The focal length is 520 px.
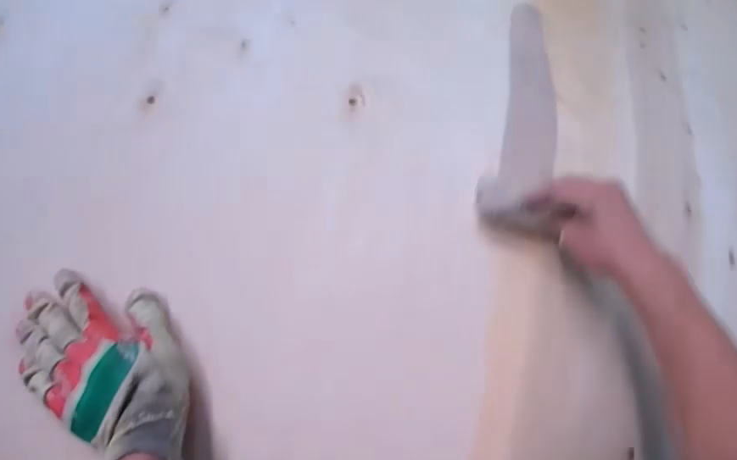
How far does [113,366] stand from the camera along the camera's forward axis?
37.3 centimetres

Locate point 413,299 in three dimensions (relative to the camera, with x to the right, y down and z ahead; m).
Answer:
(0.042, 0.064, 0.475)

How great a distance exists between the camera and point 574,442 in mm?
472

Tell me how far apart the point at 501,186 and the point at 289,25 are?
0.297 m

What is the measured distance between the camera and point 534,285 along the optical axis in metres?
0.511

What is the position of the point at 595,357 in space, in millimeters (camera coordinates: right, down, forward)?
(243, 135, 508)

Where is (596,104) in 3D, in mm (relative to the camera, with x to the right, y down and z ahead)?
(289, -172, 619)

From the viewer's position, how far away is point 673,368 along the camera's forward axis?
340mm

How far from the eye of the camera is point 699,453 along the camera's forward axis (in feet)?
0.944

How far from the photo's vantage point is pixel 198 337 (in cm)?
44.0

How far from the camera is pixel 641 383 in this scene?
1.646 ft

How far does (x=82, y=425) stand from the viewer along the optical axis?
37.0cm

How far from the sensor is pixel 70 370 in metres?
0.376
